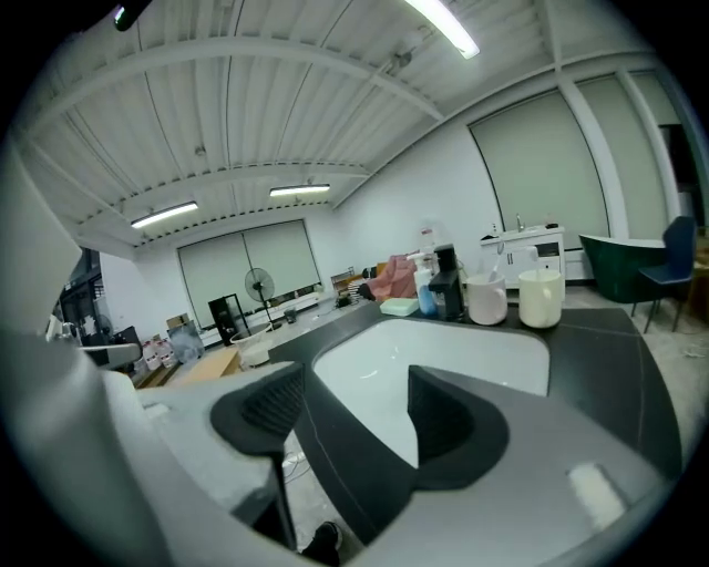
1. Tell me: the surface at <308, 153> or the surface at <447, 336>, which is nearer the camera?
the surface at <447, 336>
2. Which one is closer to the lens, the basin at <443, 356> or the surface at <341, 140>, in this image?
the basin at <443, 356>
